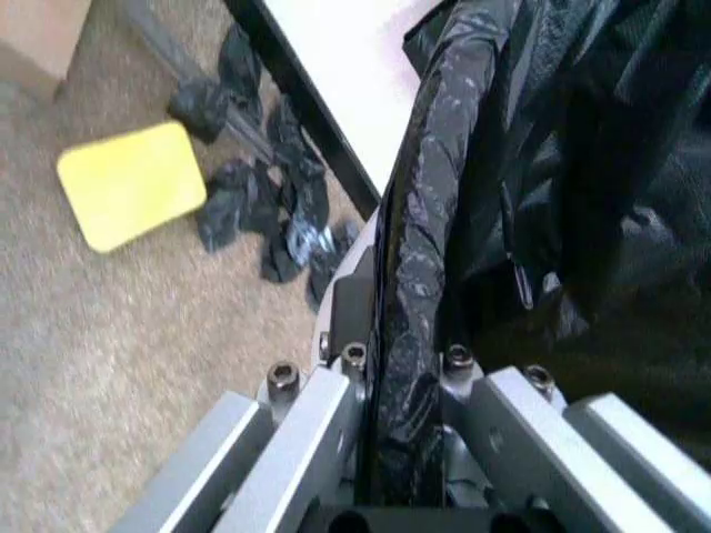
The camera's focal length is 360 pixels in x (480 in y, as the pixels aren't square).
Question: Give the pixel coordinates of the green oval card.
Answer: not in view

Question: Point [201, 97] is how far from the yellow card at pixel [131, 185]? (in inches) Digits only.
Answer: 3.8

